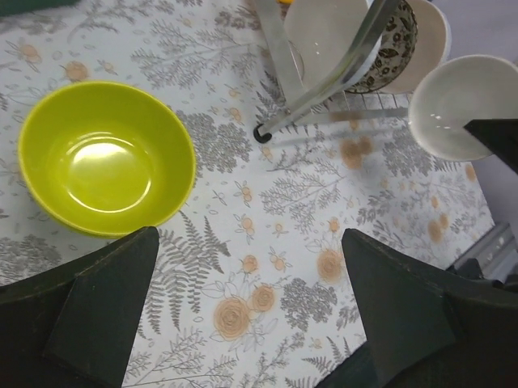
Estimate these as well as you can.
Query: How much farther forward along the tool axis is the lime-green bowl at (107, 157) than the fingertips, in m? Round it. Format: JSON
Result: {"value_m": 0.10}
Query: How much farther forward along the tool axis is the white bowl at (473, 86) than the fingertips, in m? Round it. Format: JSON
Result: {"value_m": 0.25}
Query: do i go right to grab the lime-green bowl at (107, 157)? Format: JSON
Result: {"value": false}
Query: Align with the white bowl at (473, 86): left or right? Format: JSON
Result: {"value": "right"}
